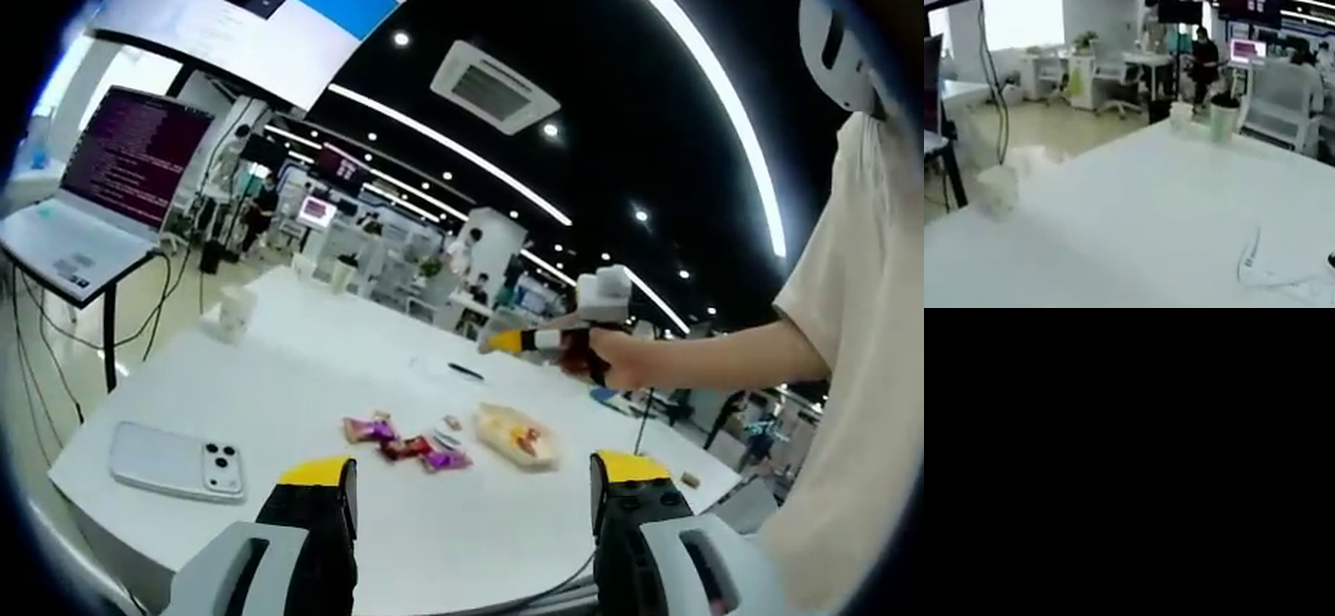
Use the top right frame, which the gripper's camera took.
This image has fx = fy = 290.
From the surface at 1076,93 to the surface at 1324,168 it is 3.60 meters.
Looking through the camera, the surface at 1076,93 is about 3.97 meters away.
Between the surface at 999,146 and the surface at 1113,293, the nearer to the camera turns out to be the surface at 1113,293.
From where the picture was taken, the surface at 1324,168 is about 0.76 meters away.
Taking depth into account, the surface at 985,294 and the surface at 1113,293 are 0.18 meters apart.
From the lens, the surface at 989,105 is about 4.32 meters away.
